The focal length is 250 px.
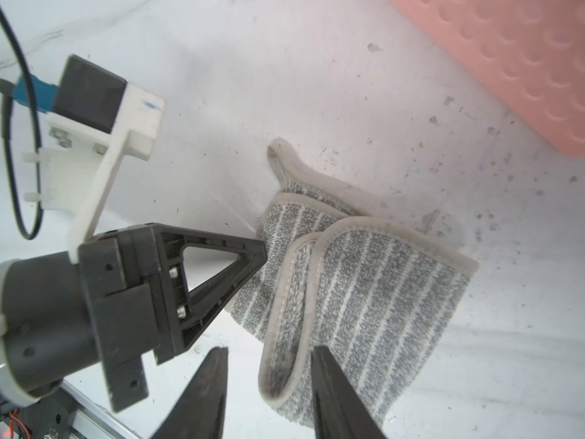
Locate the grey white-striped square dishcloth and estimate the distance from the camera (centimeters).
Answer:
(365, 288), 16.1 centimeters

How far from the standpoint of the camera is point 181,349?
0.118 m

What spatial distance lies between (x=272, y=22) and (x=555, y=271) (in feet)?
0.783

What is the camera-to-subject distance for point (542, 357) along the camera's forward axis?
0.547 feet

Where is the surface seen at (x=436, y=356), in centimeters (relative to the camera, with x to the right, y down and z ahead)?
(9.6, 8.7, 17.6)

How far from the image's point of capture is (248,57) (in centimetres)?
18.3

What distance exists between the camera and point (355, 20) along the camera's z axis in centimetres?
17.1

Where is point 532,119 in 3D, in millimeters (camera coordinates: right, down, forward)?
(135, -53, 152)

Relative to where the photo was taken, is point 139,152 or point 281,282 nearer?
point 139,152

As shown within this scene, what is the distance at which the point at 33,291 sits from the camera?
92 mm

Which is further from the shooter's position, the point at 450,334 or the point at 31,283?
the point at 450,334

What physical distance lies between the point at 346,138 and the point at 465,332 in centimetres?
14.4

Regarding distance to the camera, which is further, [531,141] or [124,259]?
[531,141]

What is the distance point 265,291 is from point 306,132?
11.2 cm

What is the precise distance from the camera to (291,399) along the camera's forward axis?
6.22 inches

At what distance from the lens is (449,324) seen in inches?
6.83

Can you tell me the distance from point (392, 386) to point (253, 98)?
21.1 centimetres

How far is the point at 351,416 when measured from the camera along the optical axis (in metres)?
0.064
